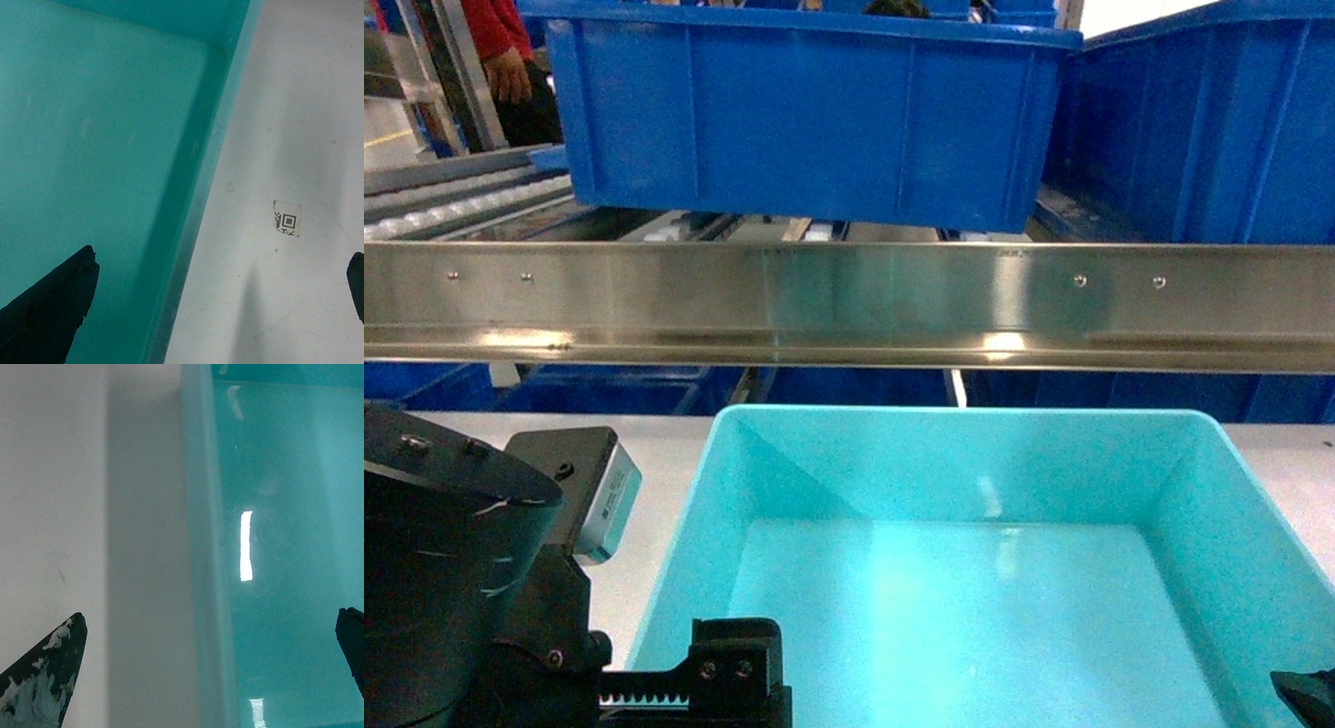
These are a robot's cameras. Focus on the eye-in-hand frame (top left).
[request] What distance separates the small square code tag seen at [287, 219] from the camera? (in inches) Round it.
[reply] Approx. 7 inches.
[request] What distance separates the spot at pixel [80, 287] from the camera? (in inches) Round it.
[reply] Approx. 4 inches.
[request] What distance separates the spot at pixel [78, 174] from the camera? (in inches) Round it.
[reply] Approx. 7 inches.
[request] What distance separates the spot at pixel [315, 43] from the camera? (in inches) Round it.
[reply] Approx. 9 inches.
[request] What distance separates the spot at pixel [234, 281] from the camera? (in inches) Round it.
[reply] Approx. 7 inches.
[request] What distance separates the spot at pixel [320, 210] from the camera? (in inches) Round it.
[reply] Approx. 7 inches.
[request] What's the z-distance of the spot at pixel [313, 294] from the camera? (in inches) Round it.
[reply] Approx. 6 inches.
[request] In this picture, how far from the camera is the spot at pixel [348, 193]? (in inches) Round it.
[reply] Approx. 7 inches.
